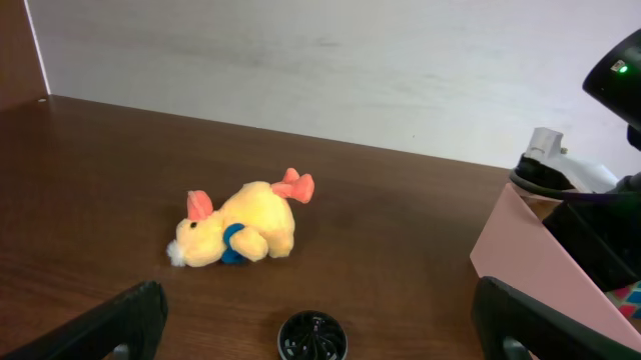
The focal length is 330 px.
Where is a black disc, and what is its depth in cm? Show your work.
Pixel: (312, 339)
Endpoints: (278, 335), (345, 335)
Apparent size = 345 - 278 = 67 px
True size ≈ 4.9 cm
Depth = focal length · true size / apparent size = 330 · 4.9 / 67 = 24.1 cm
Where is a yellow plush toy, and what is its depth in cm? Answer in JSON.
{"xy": [232, 234], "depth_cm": 30.0}
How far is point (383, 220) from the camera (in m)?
0.419
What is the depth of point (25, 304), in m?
0.254
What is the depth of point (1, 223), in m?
0.321
